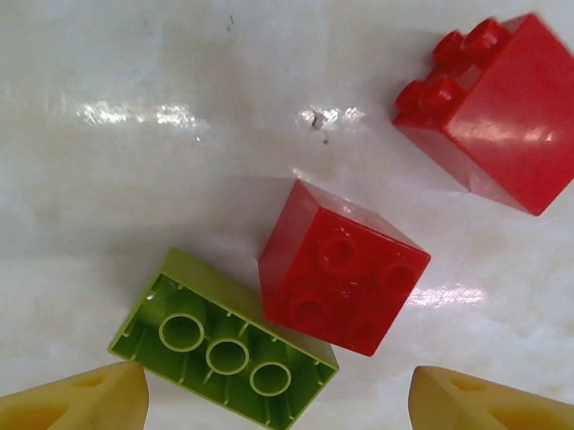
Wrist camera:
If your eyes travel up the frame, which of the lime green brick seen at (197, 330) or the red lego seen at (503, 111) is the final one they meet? the red lego
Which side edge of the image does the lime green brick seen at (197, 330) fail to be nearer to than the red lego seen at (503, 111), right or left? right
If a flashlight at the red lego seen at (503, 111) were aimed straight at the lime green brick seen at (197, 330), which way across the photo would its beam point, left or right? left
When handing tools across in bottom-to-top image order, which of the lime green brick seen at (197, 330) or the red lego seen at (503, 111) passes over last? the red lego
